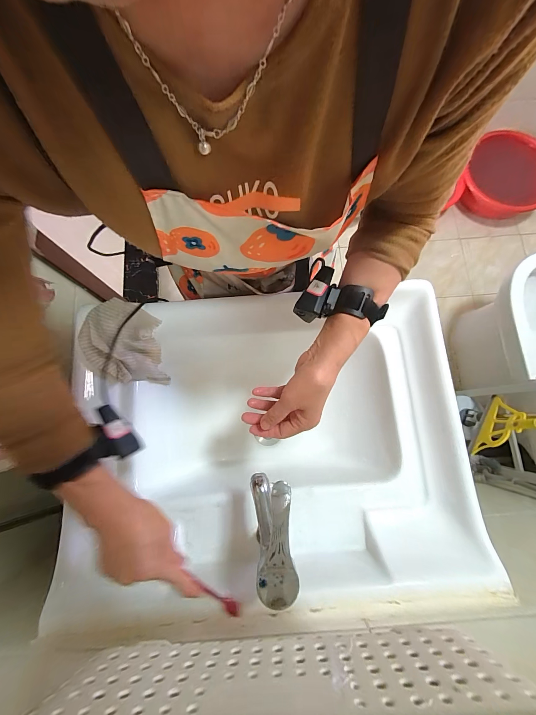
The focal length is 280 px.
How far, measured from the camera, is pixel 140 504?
34.6cm

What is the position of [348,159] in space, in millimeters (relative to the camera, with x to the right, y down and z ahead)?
(57, -140, 200)

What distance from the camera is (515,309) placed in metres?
0.938

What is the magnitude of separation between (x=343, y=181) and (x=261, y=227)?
0.240ft

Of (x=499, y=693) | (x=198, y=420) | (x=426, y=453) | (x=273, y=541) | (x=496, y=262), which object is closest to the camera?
(x=499, y=693)

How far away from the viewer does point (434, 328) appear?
18.82 inches

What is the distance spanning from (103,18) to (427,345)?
51.7 cm

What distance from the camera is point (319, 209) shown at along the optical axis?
0.765 feet

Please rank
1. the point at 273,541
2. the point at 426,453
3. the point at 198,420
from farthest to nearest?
1. the point at 198,420
2. the point at 426,453
3. the point at 273,541

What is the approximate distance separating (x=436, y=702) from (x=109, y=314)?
1.766ft

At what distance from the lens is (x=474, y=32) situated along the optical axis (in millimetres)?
136

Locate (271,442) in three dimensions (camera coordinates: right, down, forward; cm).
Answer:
(0.8, 17.9, 59.9)

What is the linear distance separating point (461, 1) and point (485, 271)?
163.1 centimetres

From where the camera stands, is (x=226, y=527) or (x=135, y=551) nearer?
(x=135, y=551)

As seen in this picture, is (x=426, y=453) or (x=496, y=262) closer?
(x=426, y=453)

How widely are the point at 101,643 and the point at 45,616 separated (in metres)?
0.088

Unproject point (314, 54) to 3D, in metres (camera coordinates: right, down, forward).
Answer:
(0.022, -0.144, 0.134)

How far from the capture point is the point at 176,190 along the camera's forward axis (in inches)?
7.82

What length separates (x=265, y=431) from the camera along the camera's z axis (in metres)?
0.374

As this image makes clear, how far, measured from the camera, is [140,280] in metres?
1.354

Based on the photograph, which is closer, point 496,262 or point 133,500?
point 133,500

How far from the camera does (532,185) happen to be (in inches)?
56.84

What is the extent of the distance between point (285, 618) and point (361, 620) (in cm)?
9.5
